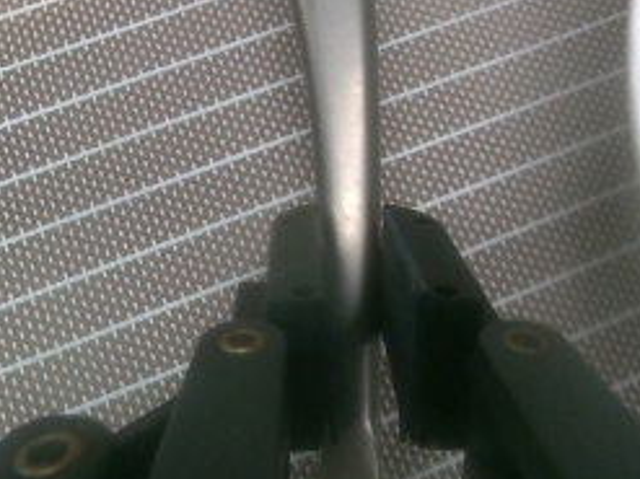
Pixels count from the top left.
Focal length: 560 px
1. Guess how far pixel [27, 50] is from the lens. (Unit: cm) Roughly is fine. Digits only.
12
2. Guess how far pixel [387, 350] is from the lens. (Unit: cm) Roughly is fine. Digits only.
9
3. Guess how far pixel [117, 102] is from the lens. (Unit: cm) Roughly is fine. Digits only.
12
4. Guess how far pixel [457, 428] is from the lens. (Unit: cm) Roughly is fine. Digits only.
8
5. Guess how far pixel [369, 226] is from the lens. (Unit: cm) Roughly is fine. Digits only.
9
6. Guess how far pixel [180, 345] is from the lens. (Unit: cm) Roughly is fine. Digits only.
12
